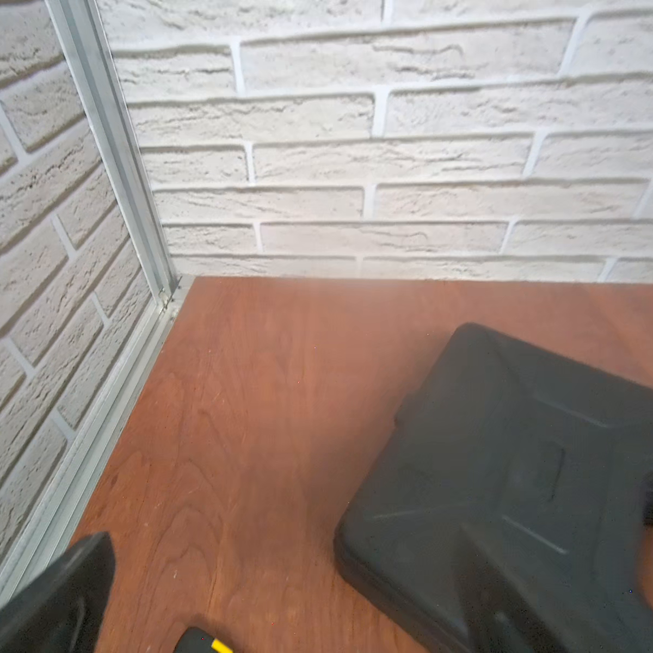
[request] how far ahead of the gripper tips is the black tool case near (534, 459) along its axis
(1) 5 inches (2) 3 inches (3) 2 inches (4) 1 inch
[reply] (1) 5 inches
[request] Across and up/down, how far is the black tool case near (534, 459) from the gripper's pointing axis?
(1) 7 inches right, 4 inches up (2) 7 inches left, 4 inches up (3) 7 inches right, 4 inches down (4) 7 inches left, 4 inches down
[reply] (3) 7 inches right, 4 inches down
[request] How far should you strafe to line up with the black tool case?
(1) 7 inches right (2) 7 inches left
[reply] (1) 7 inches right
